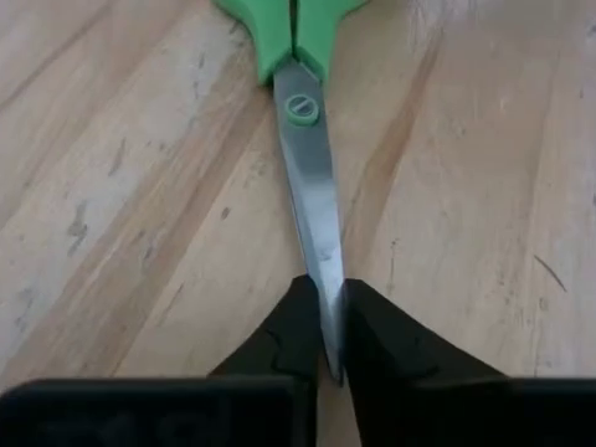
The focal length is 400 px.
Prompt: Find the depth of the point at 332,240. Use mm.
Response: The camera is separated from the point at 332,240 by 97mm.

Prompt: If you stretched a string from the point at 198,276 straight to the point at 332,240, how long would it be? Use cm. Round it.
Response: A string stretched from the point at 198,276 to the point at 332,240 would measure 4cm.

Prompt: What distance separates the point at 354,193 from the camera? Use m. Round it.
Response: The camera is separated from the point at 354,193 by 0.11m.

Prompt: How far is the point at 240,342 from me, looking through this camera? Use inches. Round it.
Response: The point at 240,342 appears at a camera distance of 4in.

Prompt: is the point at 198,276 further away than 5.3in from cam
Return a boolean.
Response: False

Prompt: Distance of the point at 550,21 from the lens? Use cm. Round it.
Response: Relative to the camera, the point at 550,21 sits at a depth of 14cm.

